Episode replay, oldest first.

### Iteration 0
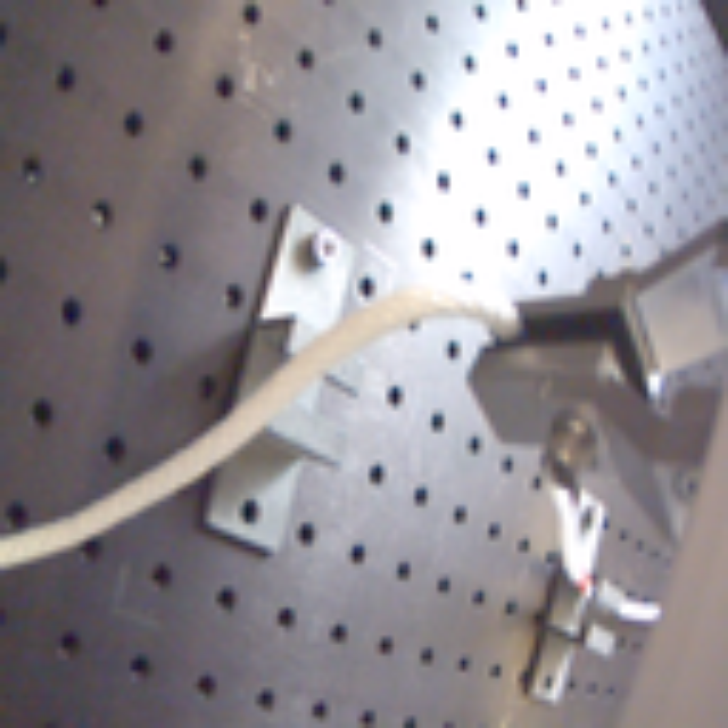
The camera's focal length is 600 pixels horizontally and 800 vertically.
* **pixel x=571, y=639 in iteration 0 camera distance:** 0.283 m

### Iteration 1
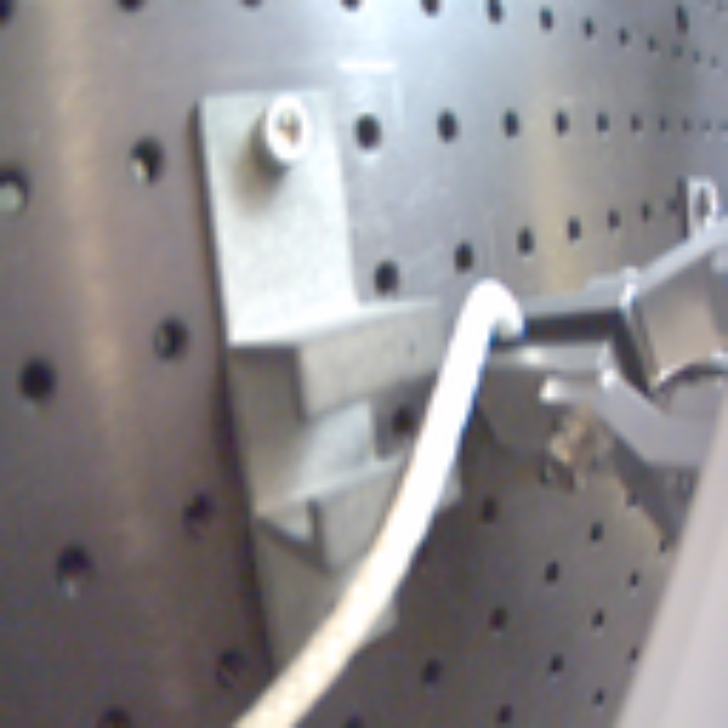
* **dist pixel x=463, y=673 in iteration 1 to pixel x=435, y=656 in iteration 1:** 0.012 m
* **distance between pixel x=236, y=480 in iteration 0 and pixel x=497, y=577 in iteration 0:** 0.139 m
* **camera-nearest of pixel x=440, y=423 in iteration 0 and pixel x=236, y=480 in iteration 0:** Pixel x=236, y=480 in iteration 0
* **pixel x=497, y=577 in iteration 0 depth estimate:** 0.271 m
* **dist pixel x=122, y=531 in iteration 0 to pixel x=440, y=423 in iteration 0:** 0.135 m
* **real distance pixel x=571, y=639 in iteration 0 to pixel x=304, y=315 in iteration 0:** 0.189 m
